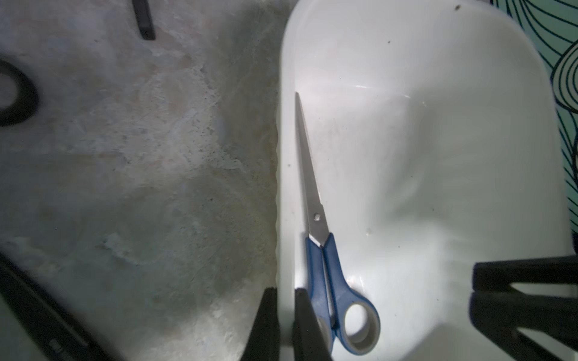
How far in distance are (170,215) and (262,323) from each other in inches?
3.46

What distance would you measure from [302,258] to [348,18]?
14.7 cm

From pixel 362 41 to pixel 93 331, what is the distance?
0.737 feet

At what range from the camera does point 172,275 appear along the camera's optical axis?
0.398 feet

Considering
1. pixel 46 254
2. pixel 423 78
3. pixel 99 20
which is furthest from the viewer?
pixel 423 78

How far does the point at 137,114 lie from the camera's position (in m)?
0.127

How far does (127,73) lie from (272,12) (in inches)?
4.63

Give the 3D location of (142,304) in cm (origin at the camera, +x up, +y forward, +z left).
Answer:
(-6.4, 11.4, 8.0)

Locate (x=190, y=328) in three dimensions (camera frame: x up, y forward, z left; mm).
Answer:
(-80, 120, 56)

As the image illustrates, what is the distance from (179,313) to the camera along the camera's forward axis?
119mm

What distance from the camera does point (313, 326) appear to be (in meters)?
0.069

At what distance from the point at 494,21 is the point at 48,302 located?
0.288 m

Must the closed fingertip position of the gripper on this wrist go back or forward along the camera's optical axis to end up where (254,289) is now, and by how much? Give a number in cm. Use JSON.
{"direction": "forward", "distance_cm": 4.0}

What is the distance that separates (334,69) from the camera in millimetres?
157

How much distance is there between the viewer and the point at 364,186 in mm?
167

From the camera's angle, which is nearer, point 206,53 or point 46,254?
point 46,254

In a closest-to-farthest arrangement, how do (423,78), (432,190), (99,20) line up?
(99,20) < (423,78) < (432,190)

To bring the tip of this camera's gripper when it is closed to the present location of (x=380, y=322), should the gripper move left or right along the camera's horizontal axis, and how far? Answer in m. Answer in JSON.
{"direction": "right", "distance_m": 0.073}

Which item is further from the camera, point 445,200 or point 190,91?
point 445,200

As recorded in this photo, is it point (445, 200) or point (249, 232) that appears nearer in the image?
point (249, 232)

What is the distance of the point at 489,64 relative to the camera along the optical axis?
0.468 ft

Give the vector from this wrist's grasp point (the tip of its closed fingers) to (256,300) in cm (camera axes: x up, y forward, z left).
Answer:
(-2.2, 3.9, 1.9)

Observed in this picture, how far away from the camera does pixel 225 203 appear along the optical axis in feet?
0.450

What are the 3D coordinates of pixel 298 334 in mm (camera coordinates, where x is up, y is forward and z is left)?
(-48, 68, -5)

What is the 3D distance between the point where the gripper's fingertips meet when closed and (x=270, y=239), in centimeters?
5.0

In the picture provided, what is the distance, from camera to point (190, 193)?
13.1 centimetres

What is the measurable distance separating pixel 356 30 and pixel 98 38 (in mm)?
161
